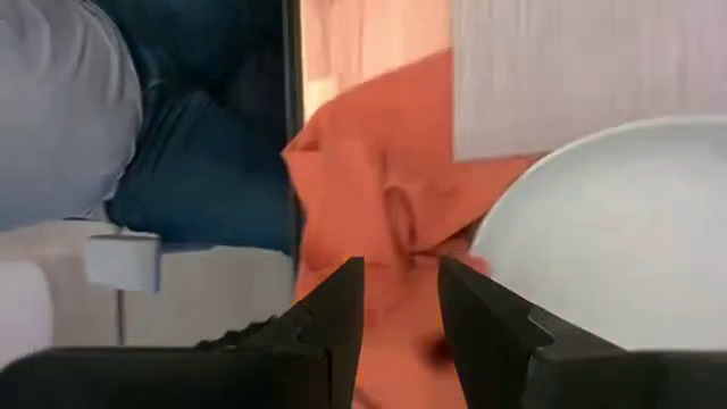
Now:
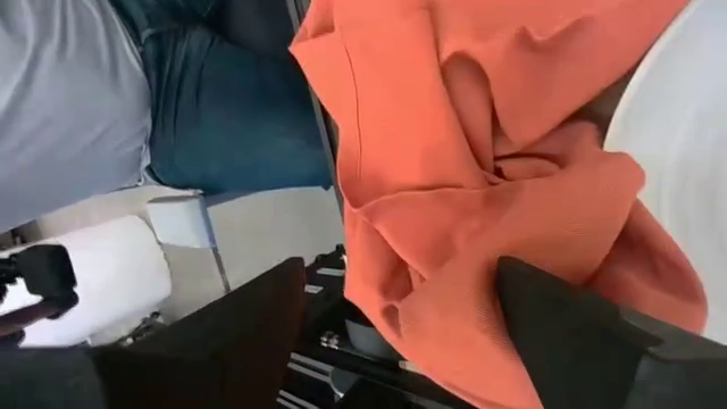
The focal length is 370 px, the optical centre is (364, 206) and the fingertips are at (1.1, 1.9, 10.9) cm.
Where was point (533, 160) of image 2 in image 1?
[432, 258]
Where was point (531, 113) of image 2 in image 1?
[432, 229]
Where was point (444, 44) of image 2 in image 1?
[388, 179]
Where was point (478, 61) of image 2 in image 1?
[406, 194]
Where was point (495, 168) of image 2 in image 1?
[410, 260]
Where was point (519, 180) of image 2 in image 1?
[424, 269]
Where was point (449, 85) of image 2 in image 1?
[388, 204]
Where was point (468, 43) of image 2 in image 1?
[401, 183]
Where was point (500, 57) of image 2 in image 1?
[418, 194]
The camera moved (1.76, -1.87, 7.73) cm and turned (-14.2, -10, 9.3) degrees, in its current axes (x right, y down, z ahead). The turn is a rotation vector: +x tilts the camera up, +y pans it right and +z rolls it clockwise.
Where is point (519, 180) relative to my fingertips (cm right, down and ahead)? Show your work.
Match in image 1: (424, 269)
Lens distortion: small
Without the rotation = (424, 269) rotated by (14.2, 10, -9.3) degrees = (495, 161)
Parallax in x = 495 − 519 = -24 px
Pixels from centre = 495 − 364 = 131 px
Depth = (focal length × move right − pixels from centre × move ahead) ÷ parallax = (370 × 1.76 − 131 × 7.73) ÷ (-24) = (651.2 − 1012.63) ÷ (-24) = -361.43 ÷ (-24) = 15.1 cm
Right of the camera = (x − centre x) × depth ÷ focal length = (519 − 364) × 15.1 ÷ 370 = 6.3 cm
Down from the camera = (y − centre y) × depth ÷ focal length = (180 − 206) × 15.1 ÷ 370 = -1.1 cm
Offset = (right, down, depth) − fingertips = (6.3, -1.1, 15.1) − (1.1, 1.9, 10.9) = (5.2, -3.0, 4.2) cm
Between the fingers? no
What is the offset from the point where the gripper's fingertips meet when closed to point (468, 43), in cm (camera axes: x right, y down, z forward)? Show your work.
Match in image 1: (401, 183)
Lens distortion: small, but the shift is too small to rely on once the turn is undone
Estimated depth ≈ 13.7 cm
Right of the camera = (x − centre x) × depth ÷ focal length = (468 − 364) × 13.7 ÷ 370 = 3.9 cm
Down from the camera = (y − centre y) × depth ÷ focal length = (43 − 206) × 13.7 ÷ 370 = -6.0 cm
Offset = (right, down, depth) − fingertips = (3.9, -6.0, 13.7) − (1.1, 1.9, 10.9) = (2.8, -7.9, 2.8) cm
Between the fingers? no
